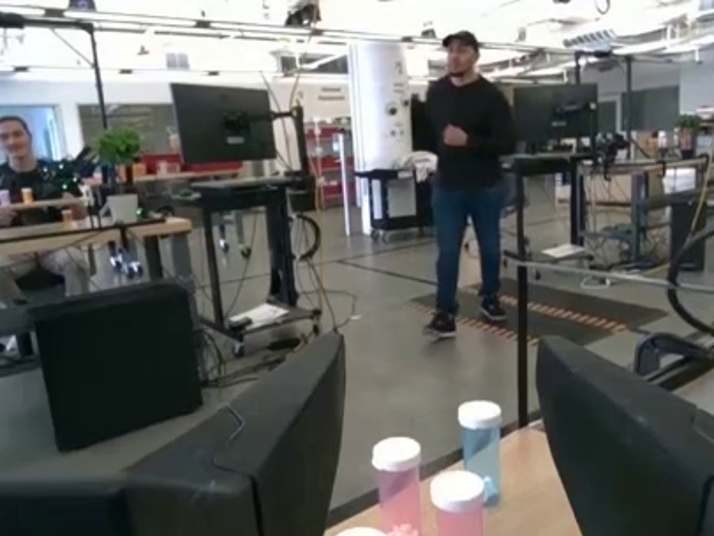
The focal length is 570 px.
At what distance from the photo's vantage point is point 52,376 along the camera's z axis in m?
2.15

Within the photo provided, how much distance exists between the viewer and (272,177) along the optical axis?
106.49 inches

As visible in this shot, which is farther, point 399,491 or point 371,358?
point 371,358

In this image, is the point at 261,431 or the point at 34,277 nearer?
the point at 261,431

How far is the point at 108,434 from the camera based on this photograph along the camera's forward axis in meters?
2.27

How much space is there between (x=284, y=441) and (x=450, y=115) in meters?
2.80

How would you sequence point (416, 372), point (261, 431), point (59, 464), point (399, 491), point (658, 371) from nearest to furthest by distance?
point (261, 431) → point (399, 491) → point (658, 371) → point (59, 464) → point (416, 372)

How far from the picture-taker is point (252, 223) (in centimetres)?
391.5

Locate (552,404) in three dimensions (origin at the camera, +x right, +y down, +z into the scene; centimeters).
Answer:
(3.4, 2.3, 9.6)

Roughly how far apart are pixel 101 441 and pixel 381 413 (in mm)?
1086

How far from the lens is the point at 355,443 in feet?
6.81

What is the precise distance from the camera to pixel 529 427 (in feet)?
1.41

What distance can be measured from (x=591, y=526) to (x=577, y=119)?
3.53 meters

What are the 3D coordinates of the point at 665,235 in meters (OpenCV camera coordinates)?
(1.908, -0.202, 3.406)

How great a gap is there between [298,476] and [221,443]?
0.01 m

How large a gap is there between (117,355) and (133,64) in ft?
9.15

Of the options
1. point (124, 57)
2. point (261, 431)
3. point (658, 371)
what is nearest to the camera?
point (261, 431)

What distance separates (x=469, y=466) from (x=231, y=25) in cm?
447.0

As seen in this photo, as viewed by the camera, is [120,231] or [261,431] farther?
[120,231]

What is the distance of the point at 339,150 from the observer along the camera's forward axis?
4.51 metres

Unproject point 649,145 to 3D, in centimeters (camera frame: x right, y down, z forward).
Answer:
(188.5, -79.0, 354.3)

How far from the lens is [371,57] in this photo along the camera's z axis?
3972mm

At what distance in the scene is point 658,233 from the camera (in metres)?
3.43
